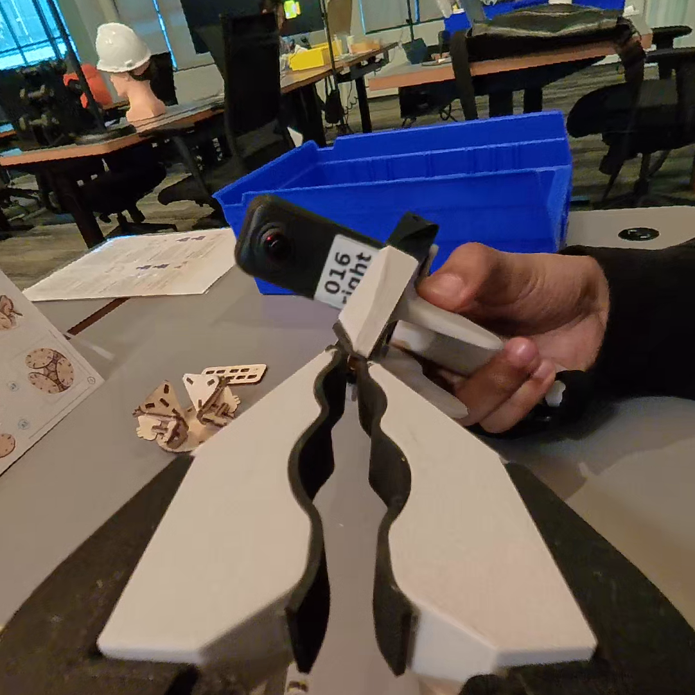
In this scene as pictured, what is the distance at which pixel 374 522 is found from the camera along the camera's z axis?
0.255 meters

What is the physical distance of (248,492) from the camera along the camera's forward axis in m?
0.086

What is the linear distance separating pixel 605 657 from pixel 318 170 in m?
0.646

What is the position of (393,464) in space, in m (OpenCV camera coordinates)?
(0.009, 0.023, 0.098)

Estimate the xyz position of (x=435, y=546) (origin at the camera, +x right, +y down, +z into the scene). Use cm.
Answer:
(1.3, 3.0, 7.5)

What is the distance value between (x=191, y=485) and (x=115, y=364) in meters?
0.416

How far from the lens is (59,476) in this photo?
0.336 m

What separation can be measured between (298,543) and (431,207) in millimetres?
377

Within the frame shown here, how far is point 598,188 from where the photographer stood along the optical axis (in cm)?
274.1

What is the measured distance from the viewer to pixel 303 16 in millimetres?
5466

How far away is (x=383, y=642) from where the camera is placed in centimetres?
18.1

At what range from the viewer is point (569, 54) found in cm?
142.4

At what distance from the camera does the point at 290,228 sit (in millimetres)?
293

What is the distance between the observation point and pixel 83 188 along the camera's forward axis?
243.8 centimetres

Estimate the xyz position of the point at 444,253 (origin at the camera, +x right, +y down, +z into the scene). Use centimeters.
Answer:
(8.0, -7.3, 43.4)
